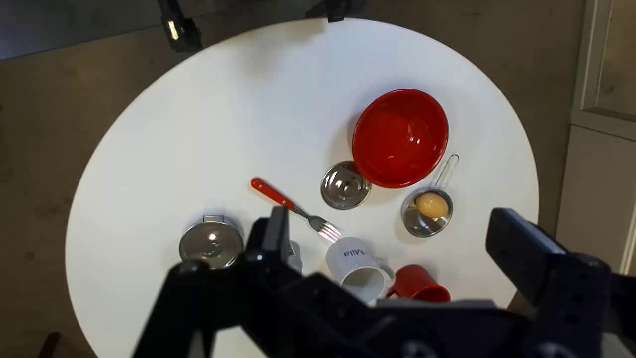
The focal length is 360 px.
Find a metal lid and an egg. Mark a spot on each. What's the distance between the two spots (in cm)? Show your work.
Metal lid: at (345, 187), depth: about 64.0 cm
Egg: at (431, 204), depth: about 66.1 cm
Offset across the image: about 16.1 cm
Depth offset = 66.1 - 64.0 = 2.1 cm
Straight-line distance = sqrt(offset across the image^2 + depth offset^2) = sqrt(16.1^2 + 2.1^2) = 16.2 cm
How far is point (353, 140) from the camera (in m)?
0.573
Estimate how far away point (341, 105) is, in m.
0.592
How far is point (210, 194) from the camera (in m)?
0.604
